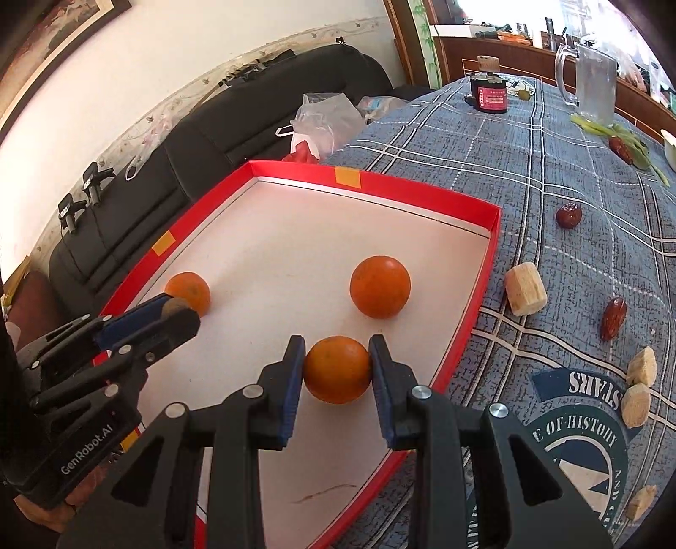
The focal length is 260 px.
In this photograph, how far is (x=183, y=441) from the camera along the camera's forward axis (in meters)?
0.053

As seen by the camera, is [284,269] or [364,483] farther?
[284,269]

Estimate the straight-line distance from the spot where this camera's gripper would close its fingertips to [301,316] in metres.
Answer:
0.039

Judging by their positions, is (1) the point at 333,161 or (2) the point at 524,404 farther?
(1) the point at 333,161

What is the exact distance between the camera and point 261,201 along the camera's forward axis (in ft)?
0.825

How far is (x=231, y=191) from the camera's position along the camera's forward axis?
26.3 centimetres

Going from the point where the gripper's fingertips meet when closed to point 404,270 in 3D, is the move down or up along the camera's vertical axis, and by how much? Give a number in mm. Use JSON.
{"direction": "up", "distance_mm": 41}

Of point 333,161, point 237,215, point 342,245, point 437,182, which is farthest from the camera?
point 333,161

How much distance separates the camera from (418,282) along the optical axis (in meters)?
0.153

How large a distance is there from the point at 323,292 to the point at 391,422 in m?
0.106

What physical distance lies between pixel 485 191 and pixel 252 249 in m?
0.205

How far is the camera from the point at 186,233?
236 millimetres

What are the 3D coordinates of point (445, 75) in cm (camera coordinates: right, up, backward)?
(53.5, 98.2, -87.7)

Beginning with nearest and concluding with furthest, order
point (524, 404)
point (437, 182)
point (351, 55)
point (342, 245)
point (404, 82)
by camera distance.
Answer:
point (524, 404)
point (342, 245)
point (437, 182)
point (351, 55)
point (404, 82)

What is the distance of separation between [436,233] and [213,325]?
0.171 metres

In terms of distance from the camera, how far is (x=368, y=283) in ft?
0.424

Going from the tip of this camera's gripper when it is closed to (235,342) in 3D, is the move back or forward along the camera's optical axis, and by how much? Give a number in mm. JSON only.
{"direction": "forward", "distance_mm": 29}

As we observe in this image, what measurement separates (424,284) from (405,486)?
0.115 metres

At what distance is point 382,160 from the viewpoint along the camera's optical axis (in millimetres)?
251

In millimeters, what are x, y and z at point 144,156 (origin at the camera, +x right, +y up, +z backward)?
(-705, 458, -693)

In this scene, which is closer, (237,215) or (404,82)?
(237,215)

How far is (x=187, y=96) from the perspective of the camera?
0.789m

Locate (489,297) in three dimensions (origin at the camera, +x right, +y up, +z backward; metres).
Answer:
(0.092, -0.011, -0.136)

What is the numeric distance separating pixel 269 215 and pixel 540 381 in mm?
245

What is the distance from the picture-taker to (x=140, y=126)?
0.742 m

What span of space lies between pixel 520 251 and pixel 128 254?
1127mm

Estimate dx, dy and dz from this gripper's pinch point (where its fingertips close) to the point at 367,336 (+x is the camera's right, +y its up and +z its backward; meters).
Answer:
(0.017, 0.005, -0.012)
